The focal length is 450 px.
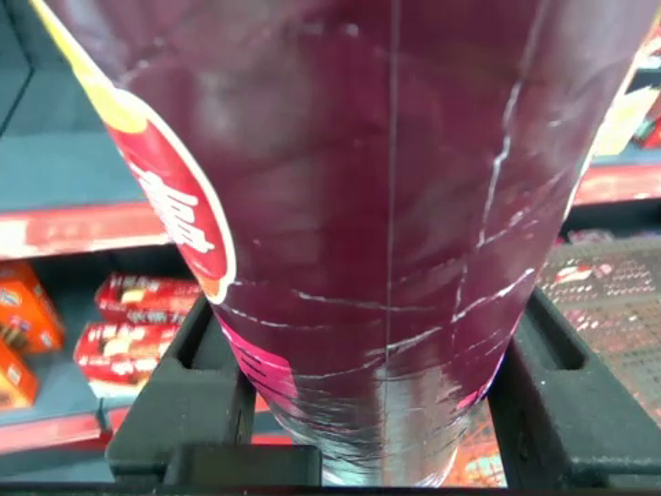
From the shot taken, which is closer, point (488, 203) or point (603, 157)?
point (488, 203)

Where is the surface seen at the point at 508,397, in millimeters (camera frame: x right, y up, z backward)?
(35, -29, -88)

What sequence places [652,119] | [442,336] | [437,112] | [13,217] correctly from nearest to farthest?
[437,112] < [442,336] < [13,217] < [652,119]

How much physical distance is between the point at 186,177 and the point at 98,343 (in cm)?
70.7

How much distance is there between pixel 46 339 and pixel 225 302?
2.660 ft

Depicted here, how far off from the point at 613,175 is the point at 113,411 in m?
0.762

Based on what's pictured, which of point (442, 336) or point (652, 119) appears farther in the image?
point (652, 119)

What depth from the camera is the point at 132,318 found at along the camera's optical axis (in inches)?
27.01

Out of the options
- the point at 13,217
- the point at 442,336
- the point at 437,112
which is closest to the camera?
the point at 437,112

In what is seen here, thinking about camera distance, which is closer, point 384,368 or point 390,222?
point 390,222

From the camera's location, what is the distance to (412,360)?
69 millimetres

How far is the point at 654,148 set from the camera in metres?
0.548

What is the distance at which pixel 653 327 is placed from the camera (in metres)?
0.539

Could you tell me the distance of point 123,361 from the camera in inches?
25.80

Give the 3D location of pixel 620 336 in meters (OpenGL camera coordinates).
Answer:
(0.342, -0.105, -0.530)

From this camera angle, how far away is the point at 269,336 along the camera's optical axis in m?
0.067

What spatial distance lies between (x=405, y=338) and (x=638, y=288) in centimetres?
62.7

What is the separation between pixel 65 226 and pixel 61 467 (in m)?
0.775

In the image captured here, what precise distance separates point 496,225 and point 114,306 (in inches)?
28.26

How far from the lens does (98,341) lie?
66.1 centimetres

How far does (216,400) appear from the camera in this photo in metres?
0.077

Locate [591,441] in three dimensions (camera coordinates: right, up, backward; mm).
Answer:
(39, -29, -68)

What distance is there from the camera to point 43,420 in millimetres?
679
